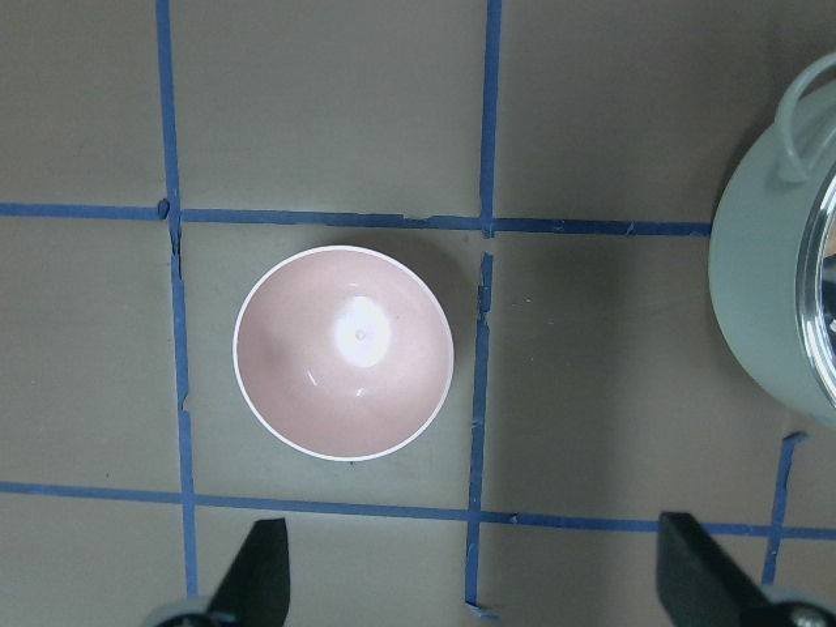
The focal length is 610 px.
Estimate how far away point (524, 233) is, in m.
0.451
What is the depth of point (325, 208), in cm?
45.7
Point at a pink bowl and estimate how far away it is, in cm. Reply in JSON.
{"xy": [344, 340], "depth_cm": 46.5}
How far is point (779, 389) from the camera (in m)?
0.388
